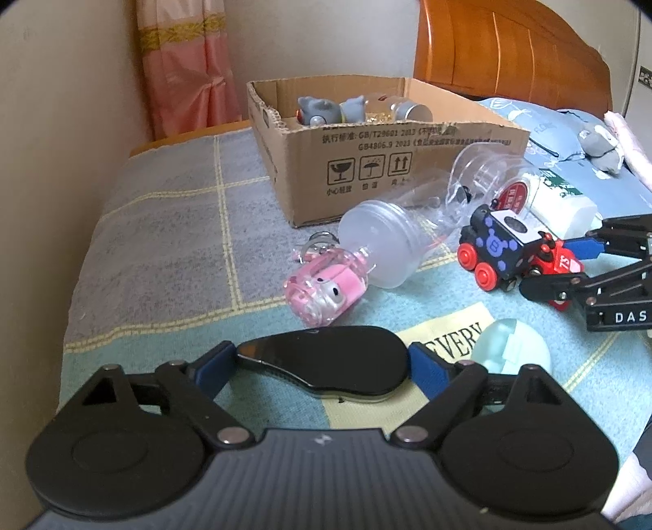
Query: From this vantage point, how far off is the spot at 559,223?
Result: The depth is 21.8 cm.
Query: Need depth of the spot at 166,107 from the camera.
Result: I'd say 60.4 cm.
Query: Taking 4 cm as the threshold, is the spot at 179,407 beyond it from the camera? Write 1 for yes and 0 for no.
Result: 1
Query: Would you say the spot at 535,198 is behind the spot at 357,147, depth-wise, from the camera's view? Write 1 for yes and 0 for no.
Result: 1
